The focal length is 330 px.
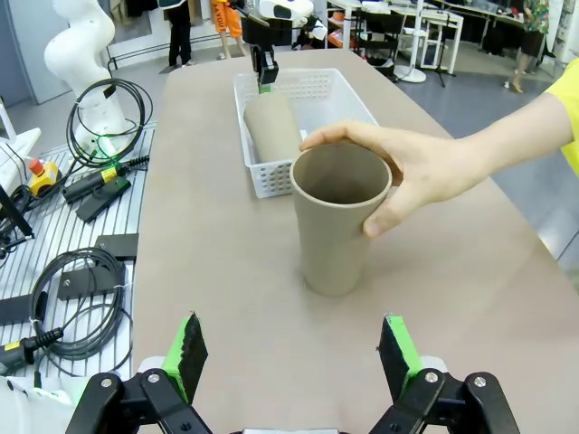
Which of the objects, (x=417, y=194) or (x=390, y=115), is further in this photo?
(x=390, y=115)

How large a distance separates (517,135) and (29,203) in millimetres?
994

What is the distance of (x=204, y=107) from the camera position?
0.699 meters

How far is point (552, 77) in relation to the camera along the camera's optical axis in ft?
11.859

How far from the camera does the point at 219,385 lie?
11.91 inches

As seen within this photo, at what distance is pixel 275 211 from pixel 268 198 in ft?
0.096

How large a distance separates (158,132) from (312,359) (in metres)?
0.547

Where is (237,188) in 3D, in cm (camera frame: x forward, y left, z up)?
(50.0, 8.3, 6.2)

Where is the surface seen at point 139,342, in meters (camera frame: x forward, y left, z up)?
(0.331, 0.172, -0.129)

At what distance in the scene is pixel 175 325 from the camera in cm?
34.7

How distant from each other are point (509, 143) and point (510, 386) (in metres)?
0.261

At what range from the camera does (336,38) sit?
2.858 metres

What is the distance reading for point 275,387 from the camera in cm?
30.2

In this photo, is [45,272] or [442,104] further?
[442,104]

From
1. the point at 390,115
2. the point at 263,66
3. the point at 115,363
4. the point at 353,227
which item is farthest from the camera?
the point at 390,115

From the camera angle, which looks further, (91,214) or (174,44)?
(174,44)

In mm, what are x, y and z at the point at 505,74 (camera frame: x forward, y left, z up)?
(3294, -2779, 2000)

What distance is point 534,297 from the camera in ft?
1.150

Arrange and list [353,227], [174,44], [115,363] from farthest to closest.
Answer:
[174,44], [115,363], [353,227]

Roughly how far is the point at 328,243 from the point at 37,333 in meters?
0.550

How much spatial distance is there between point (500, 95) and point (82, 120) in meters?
3.665

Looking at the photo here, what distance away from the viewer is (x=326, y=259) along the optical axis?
31.5 centimetres

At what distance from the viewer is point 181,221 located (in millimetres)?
457
